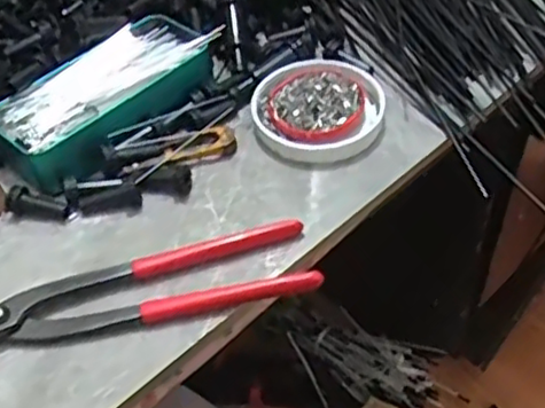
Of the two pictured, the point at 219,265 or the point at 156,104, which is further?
the point at 156,104

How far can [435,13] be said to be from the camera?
576 millimetres

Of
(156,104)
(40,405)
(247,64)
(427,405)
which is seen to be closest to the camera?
(40,405)

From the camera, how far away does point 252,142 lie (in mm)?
504

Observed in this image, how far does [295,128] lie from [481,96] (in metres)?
0.134

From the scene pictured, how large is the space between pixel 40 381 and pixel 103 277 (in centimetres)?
6.7

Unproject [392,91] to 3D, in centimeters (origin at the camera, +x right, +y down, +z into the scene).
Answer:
(8.7, -8.2, 53.2)

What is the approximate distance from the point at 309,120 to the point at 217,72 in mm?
103

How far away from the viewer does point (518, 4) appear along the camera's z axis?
23.33 inches

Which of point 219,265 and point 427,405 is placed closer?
point 219,265

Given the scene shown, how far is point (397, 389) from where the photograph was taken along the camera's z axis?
46.98 inches

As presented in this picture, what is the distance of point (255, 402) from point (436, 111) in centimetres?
87.4

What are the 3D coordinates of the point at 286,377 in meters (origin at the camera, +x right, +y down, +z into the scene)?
(0.023, 0.295, 1.247)

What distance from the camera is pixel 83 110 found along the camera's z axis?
1.614ft

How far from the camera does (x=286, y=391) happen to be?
1250mm

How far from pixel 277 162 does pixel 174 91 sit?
8.7 cm

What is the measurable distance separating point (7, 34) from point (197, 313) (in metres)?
0.276

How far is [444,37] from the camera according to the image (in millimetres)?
549

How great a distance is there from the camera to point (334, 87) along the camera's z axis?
0.518m

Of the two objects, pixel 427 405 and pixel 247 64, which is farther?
pixel 427 405

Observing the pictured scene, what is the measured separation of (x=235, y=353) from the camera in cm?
127.3

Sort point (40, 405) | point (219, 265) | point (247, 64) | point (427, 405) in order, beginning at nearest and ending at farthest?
point (40, 405)
point (219, 265)
point (247, 64)
point (427, 405)

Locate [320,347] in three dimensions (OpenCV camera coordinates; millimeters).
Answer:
(82, 246, 1254)
